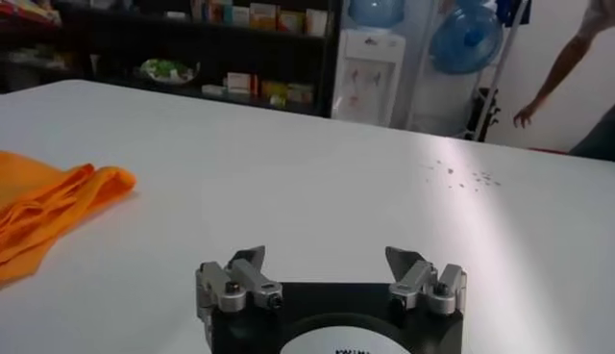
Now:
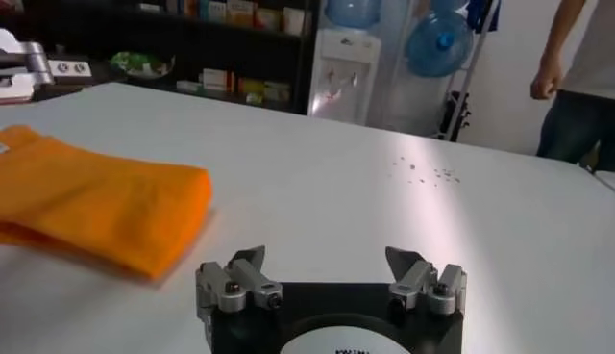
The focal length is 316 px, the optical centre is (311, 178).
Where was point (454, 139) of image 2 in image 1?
[482, 137]
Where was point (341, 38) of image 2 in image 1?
[365, 38]
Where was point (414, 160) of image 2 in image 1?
[447, 162]
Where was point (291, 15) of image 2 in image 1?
[314, 17]
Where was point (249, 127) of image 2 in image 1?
[280, 132]
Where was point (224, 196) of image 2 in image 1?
[261, 203]
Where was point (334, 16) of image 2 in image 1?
[358, 16]
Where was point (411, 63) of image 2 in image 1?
[437, 60]
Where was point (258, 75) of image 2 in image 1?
[281, 77]
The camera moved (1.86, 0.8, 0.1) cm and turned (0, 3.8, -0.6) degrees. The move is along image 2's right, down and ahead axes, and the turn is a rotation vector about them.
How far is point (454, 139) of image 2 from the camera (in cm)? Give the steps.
Match in image 1: (482, 137)
Lens distortion: small
Corrected for the turn = (482, 137) rotated by (0, -3.8, 0.6) degrees = (456, 140)
Parallax in x = 456 − 454 = 2 px, too small to triangulate
Depth ≈ 184.7 cm
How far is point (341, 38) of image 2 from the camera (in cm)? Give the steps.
Match in image 1: (365, 38)
Lens distortion: small
Corrected for the turn = (365, 38) rotated by (0, -3.8, 0.6) degrees = (345, 40)
Parallax in x = 345 − 341 = 4 px, too small to triangulate
Depth ≈ 141.6 cm
